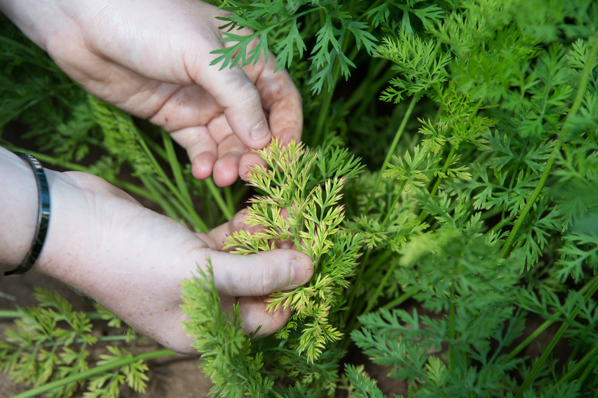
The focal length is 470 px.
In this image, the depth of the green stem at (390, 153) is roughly 29.2 cm.
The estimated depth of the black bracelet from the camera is 25.2 cm.
